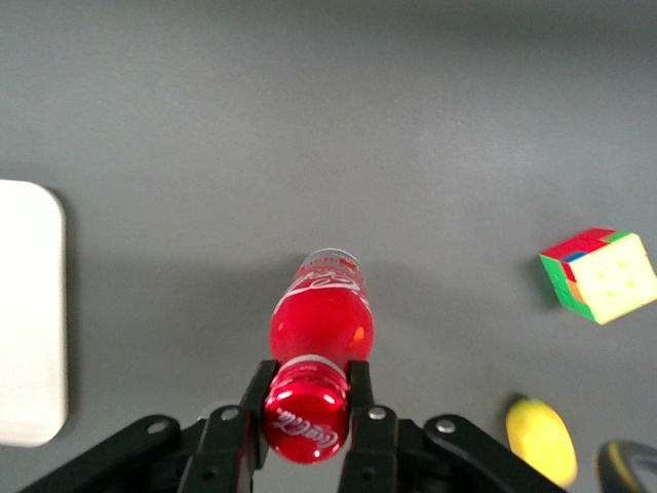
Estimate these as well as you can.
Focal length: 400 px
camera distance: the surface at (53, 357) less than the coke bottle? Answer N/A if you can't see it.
no
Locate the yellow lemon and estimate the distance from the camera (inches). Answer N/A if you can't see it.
(541, 440), 13.8 inches
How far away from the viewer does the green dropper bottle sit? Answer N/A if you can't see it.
N/A
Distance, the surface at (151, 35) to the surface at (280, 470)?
around 17.3 inches
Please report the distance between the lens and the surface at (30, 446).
around 16.1 inches
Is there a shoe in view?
no
